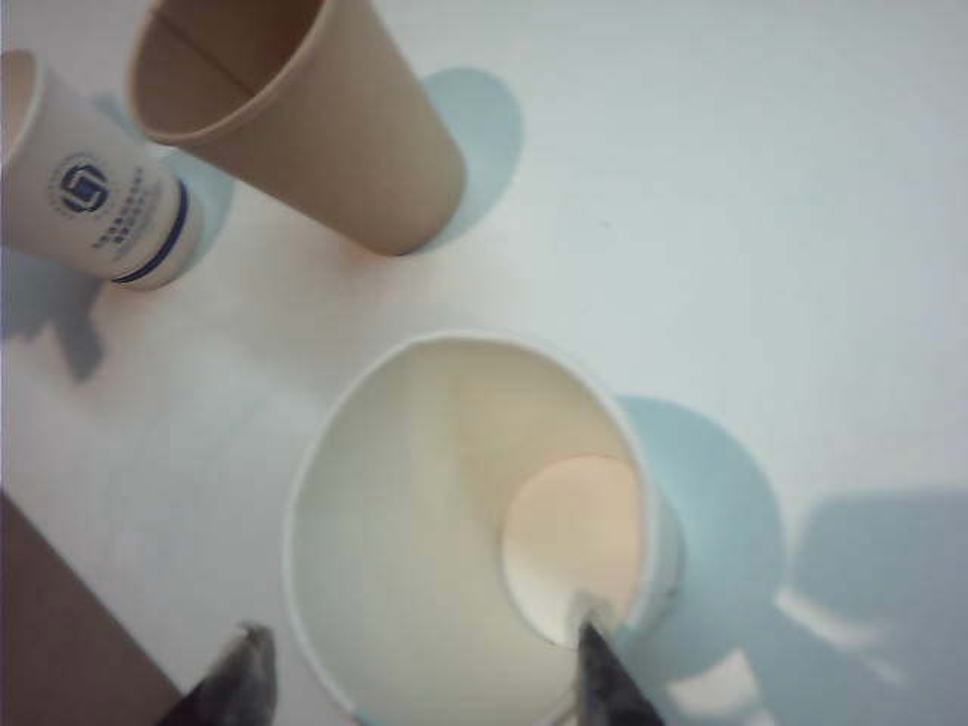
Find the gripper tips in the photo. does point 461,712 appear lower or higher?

lower

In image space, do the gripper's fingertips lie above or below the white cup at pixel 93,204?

below

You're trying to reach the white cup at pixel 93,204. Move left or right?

left

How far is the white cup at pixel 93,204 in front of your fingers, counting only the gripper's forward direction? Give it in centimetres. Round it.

19

